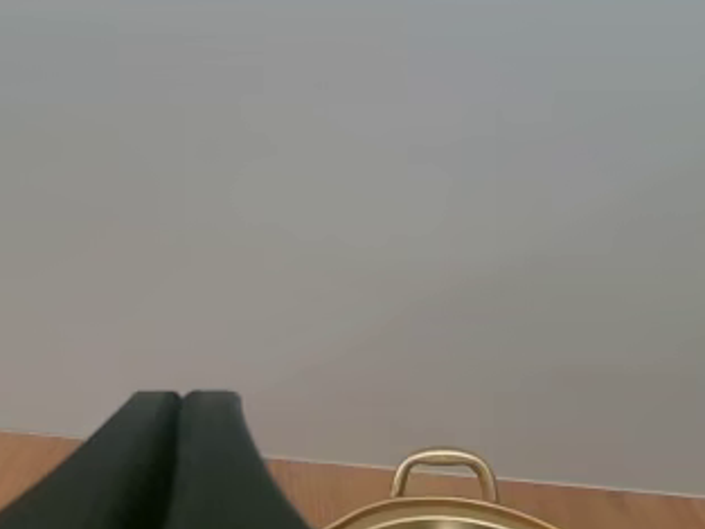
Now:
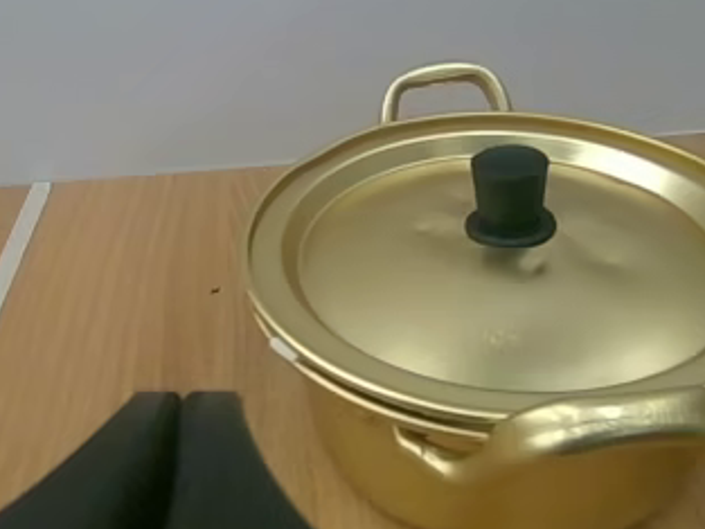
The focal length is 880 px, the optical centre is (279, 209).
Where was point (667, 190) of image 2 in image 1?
out of view
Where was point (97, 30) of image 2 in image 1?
[168, 334]
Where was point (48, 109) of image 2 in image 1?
[112, 385]
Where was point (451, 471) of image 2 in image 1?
out of view
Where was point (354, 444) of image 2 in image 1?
out of view
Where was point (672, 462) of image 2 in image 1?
out of view
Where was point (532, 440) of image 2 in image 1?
out of view
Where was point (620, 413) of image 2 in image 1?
out of view
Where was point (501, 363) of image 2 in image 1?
out of view
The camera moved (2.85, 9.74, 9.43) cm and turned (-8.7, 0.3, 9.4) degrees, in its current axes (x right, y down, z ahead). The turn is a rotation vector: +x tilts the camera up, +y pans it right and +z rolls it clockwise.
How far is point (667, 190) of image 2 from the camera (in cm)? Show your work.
Match in image 1: out of view, so can't triangulate
Depth by eye ≈ 30.3 cm
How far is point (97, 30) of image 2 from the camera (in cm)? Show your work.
Match in image 1: (168, 334)
Lens distortion: small
Corrected for the turn = (168, 334) rotated by (8.7, -0.3, -9.4) degrees = (175, 217)
Parallax in y = 217 - 30 = 187 px
Pixels from centre = 217 - 209 = 8 px
Depth = (focal length · move down - pixels from centre · move ahead) / parallax = (880 · 9.74 - 8 · 9.43) / 187 = (8571.2 - 75.44) / 187 = 8495.76 / 187 = 45.4 cm
